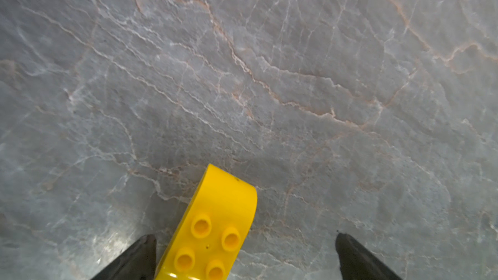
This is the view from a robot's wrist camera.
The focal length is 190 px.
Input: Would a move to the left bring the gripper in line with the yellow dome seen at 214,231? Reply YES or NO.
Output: YES.
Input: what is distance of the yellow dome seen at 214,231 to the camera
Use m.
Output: 0.092 metres.
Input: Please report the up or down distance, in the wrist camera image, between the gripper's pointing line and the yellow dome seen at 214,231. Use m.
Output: 0.008 metres up.
